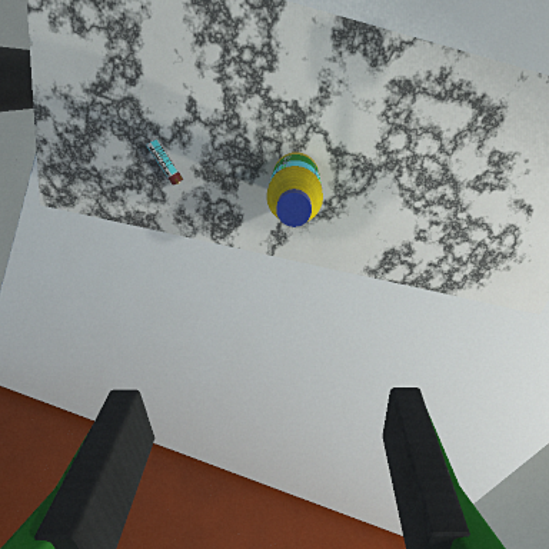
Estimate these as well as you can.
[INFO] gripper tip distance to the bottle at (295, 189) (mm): 244
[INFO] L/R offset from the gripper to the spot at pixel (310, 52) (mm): right 23
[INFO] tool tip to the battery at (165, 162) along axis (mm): 352
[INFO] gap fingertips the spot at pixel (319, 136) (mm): 368
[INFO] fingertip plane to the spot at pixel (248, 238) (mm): 356
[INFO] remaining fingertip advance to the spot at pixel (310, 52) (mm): 374
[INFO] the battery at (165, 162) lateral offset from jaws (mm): left 137
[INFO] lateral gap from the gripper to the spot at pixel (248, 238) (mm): left 52
